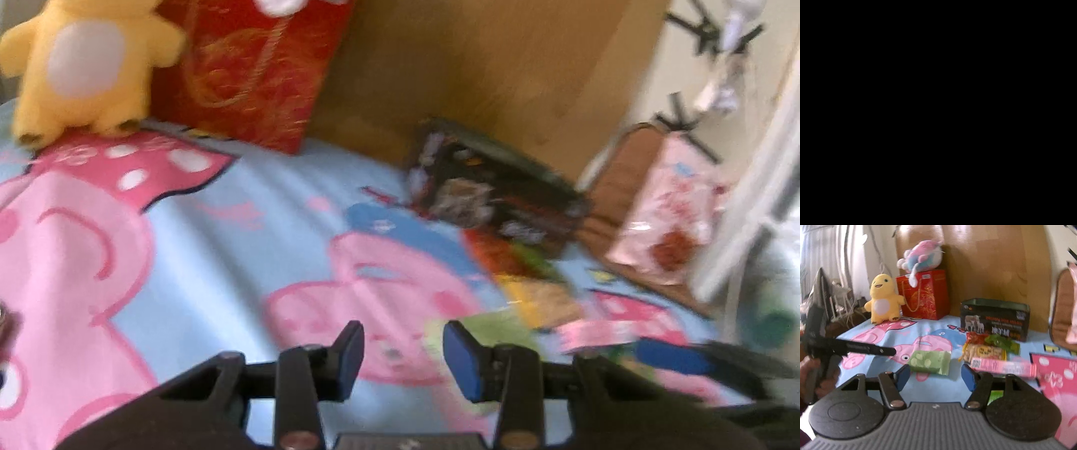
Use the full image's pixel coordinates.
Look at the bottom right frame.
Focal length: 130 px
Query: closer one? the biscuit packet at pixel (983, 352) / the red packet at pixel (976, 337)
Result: the biscuit packet
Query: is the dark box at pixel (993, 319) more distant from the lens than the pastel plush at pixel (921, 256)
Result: no
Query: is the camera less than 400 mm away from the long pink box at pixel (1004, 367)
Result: yes
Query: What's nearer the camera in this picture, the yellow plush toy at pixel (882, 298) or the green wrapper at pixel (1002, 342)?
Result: the green wrapper
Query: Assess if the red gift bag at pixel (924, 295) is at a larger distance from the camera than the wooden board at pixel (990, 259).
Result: yes
